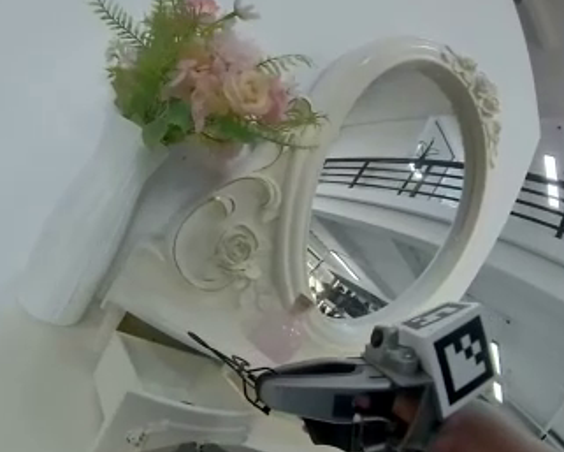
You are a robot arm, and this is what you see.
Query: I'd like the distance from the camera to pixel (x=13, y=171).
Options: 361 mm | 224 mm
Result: 224 mm
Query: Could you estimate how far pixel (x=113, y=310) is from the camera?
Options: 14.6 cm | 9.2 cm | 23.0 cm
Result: 23.0 cm
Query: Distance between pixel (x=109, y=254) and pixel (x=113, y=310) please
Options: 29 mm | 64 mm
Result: 64 mm
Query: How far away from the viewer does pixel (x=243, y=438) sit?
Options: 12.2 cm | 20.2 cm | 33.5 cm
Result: 20.2 cm
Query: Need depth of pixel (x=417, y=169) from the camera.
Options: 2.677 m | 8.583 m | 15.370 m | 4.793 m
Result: 4.793 m
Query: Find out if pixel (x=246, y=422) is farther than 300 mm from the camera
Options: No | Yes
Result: No
